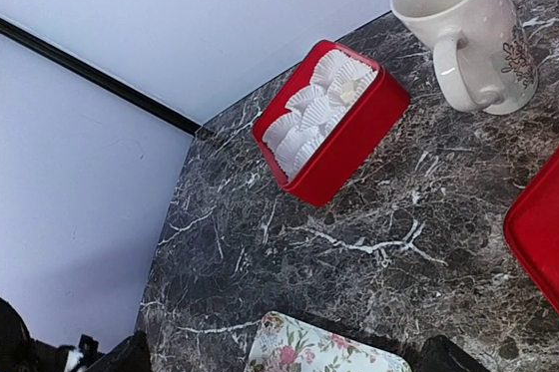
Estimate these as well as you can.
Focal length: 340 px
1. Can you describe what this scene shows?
An open red box holding white fluted paper cups sits on a dark, veined countertop in front of pale walls. A white mug with a printed design stands nearby, and part of another red item shows at the right edge. A floral-patterned item is at the bottom, between dark parts that look like the gripper.
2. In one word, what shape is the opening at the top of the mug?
Round
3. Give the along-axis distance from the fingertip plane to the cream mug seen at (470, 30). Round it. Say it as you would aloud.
six inches
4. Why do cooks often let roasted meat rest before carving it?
Resting helps the meat keep more of its juices when it is cut.
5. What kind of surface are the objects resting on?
A dark marble-look countertop
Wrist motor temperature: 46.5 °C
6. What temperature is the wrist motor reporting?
46.5 °C
